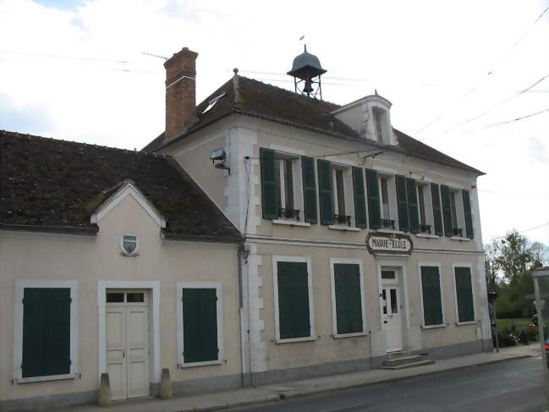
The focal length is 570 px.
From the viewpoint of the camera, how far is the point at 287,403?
40.2 ft

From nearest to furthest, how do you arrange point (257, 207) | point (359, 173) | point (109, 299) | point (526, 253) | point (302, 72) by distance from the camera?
point (109, 299), point (257, 207), point (359, 173), point (302, 72), point (526, 253)

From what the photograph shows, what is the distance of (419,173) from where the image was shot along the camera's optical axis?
2117 cm

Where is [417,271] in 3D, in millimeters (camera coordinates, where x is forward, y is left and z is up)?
(20059, -4994, -2275)

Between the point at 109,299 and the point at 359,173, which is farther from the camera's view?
the point at 359,173

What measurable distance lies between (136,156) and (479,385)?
11.2m

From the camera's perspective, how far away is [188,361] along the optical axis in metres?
13.6

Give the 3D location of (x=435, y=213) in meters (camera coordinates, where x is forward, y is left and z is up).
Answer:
(21.46, -6.01, -0.28)

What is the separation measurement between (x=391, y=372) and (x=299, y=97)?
32.8 feet

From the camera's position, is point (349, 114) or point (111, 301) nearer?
point (111, 301)

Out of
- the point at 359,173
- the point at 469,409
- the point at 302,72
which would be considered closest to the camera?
the point at 469,409

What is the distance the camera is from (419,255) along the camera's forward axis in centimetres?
2034

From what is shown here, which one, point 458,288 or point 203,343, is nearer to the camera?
point 203,343

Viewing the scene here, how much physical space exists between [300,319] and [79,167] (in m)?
7.17

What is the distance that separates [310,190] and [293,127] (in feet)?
6.34

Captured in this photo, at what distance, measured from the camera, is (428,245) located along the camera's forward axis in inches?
819

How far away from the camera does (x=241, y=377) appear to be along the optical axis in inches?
568

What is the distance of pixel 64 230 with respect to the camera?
39.0 ft

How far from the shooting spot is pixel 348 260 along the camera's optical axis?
57.9ft

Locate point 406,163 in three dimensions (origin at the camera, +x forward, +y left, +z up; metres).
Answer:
(20.67, -4.75, 1.52)

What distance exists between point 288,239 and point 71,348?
6.58 m

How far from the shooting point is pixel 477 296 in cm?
2262

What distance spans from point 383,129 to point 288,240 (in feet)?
21.6
